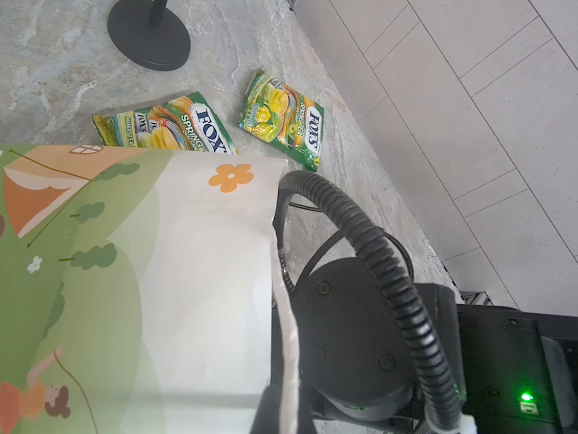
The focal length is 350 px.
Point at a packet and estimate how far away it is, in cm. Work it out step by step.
Location: (282, 117)
Endpoints: (246, 95), (321, 141)
Span in pixels = √((321 - 246)² + (141 - 95)²) = 88 px
True span ≈ 14.4 cm
Depth = focal length · true span / span in pixels = 350 · 14.4 / 88 = 57.3 cm
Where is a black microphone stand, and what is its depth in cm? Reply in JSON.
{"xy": [147, 33], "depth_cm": 48.7}
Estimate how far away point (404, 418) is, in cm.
14.4
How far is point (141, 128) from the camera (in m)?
0.404
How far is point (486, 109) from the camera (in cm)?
59.3
